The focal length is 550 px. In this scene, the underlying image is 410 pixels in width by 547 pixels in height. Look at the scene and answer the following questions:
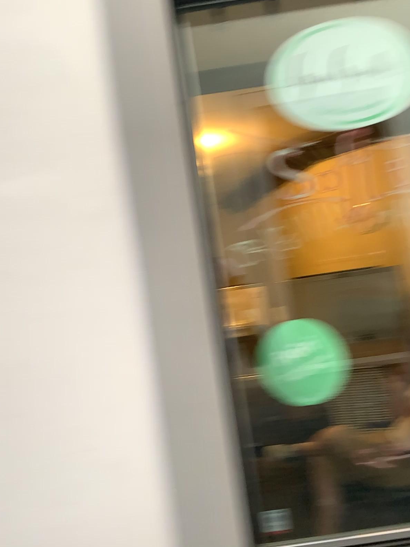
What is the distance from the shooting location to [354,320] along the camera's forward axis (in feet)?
12.1

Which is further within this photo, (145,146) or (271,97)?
(271,97)

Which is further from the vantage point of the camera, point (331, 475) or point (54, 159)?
point (331, 475)

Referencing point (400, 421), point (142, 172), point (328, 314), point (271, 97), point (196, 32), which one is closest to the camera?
point (142, 172)

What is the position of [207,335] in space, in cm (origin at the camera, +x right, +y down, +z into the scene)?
(1, 18, 161)

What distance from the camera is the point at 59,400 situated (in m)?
1.51

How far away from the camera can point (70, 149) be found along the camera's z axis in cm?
152

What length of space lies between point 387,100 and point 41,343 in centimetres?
134

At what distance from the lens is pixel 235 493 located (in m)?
1.70

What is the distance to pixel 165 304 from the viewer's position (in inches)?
58.5

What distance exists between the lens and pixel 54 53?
59.9 inches

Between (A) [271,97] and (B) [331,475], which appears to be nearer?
(A) [271,97]

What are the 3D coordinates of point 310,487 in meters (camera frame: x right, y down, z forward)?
(0.67, 1.37, 3.59)

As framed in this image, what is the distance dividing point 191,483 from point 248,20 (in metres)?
1.74

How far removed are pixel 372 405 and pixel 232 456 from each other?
6.77 ft

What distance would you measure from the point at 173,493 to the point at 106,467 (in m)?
0.19

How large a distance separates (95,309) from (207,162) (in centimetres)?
330

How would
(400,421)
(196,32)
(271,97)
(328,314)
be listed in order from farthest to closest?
(328,314)
(400,421)
(196,32)
(271,97)

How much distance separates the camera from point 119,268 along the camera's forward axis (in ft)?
4.95

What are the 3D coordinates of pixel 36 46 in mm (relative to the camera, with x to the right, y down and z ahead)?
(-476, -642, 1524)

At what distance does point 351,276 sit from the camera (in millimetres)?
3720

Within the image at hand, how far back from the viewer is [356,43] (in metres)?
1.80

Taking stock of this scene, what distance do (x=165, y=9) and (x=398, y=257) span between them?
314 cm
